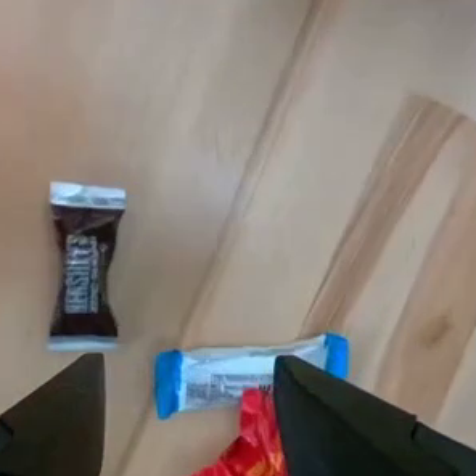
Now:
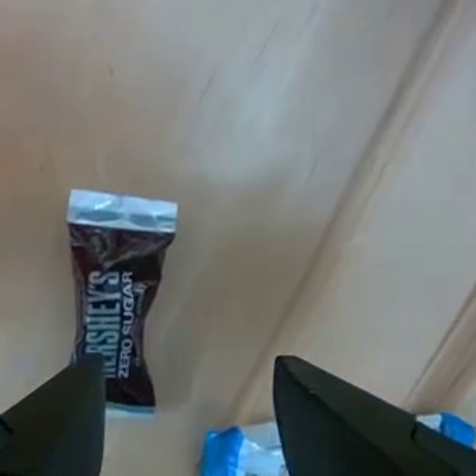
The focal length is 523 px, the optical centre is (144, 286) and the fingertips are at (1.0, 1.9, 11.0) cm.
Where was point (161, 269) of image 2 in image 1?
[116, 234]
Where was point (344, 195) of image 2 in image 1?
[242, 180]
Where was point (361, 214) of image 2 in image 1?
[254, 194]
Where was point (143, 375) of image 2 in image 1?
[108, 313]
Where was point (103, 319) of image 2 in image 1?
[77, 268]
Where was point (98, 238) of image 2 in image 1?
[71, 214]
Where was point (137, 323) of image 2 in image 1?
[102, 273]
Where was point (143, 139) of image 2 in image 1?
[100, 147]
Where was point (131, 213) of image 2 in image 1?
[93, 196]
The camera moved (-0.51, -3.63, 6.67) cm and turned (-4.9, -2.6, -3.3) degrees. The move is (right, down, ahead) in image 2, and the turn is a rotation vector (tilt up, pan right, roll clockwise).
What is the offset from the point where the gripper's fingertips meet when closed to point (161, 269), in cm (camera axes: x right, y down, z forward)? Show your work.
Same point in image 1: (116, 234)
Lens distortion: small
Corrected for the turn = (116, 234) rotated by (4.9, 2.6, 3.3) degrees = (144, 188)
Disparity in y = 188 − 269 = -81 px
Pixels from centre = 188 − 286 = -98 px
Depth = (focal length × move down − pixels from centre × move ahead) / disparity = (523 × (-3.63) − (-98) × 6.67) / (-81) = (-1898.49 − (-653.66)) / (-81) = -1244.83 / (-81) = 15.4 cm
Right of the camera = (x − centre x) × depth / focal length = (161 − 144) × 15.4 / 523 = 0.5 cm
Down from the camera = (y − centre y) × depth / focal length = (269 − 286) × 15.4 / 523 = -0.5 cm
Offset = (right, down, depth) − fingertips = (0.5, -0.5, 15.4) − (1.0, 1.9, 11.0) = (-0.5, -2.4, 4.4) cm
Would closing now pinch that exact spot? no
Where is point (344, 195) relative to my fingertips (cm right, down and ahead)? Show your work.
Same point in image 1: (242, 180)
Lens distortion: small
Corrected for the turn = (242, 180) rotated by (4.9, 2.6, 3.3) degrees = (277, 138)
Disparity in x = 277 − 344 = -67 px
Pixels from centre = 277 − 144 = 133 px
Depth = (focal length × move right − pixels from centre × move ahead) / disparity = (523 × (-0.51) − 133 × 6.67) / (-67) = (-266.73 − 887.11) / (-67) = -1153.84 / (-67) = 17.2 cm
Right of the camera = (x − centre x) × depth / focal length = (344 − 144) × 17.2 / 523 = 6.6 cm
Down from the camera = (y − centre y) × depth / focal length = (195 − 286) × 17.2 / 523 = -3.0 cm
Offset = (right, down, depth) − fingertips = (6.6, -3.0, 17.2) − (1.0, 1.9, 11.0) = (5.6, -4.9, 6.2) cm
Would closing now pinch that exact spot? no
